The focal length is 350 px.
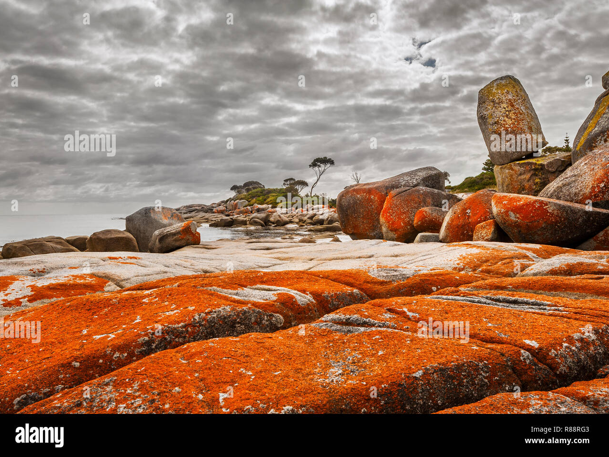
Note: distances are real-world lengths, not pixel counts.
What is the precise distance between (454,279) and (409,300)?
1935 mm

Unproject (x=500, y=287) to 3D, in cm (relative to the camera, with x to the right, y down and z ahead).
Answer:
(301, 91, 541)

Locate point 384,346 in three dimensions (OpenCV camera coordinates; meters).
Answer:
(0.75, 1.11, 3.30)

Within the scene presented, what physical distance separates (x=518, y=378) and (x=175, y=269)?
7.59 metres

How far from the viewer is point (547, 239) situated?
10.4 m

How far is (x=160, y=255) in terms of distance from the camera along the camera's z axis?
1082 cm

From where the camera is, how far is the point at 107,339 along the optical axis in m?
3.39

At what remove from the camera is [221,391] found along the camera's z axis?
101 inches

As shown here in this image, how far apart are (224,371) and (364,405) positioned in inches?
44.2

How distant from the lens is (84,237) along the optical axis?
1930 cm

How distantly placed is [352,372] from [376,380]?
0.24m

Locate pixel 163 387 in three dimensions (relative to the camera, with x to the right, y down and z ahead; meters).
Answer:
(-1.04, 1.17, 2.58)

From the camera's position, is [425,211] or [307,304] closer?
[307,304]

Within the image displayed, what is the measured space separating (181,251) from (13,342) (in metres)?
11.8

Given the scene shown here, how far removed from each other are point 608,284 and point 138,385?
6127 mm

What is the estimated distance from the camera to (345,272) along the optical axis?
650 cm

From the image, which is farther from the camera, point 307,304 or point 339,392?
point 307,304

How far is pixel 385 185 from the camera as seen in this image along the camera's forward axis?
19372 mm

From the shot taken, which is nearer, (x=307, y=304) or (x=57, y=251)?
(x=307, y=304)

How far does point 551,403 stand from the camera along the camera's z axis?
2.45 m

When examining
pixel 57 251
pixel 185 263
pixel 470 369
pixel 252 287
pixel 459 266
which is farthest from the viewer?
pixel 57 251

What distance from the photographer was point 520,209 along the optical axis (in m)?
10.7
